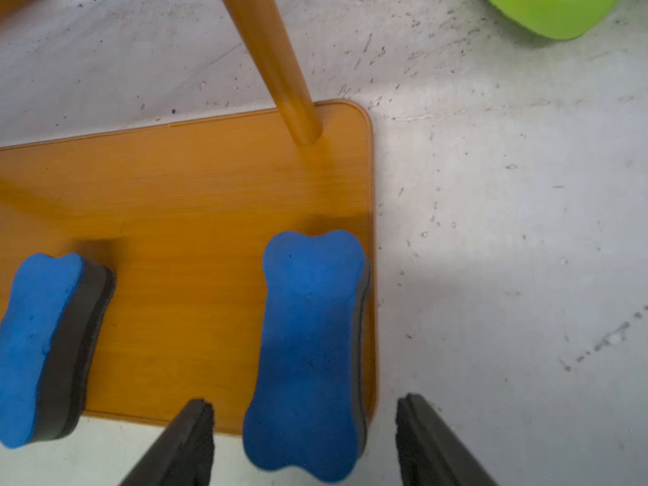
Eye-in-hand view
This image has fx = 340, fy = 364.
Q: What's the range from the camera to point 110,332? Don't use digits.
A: fifteen centimetres
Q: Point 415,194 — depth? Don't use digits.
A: fifteen centimetres
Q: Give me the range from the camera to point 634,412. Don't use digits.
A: twelve centimetres
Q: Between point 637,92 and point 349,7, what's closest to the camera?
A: point 637,92
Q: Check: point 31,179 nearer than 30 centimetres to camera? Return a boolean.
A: true
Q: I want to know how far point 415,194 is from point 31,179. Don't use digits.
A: twenty-three centimetres
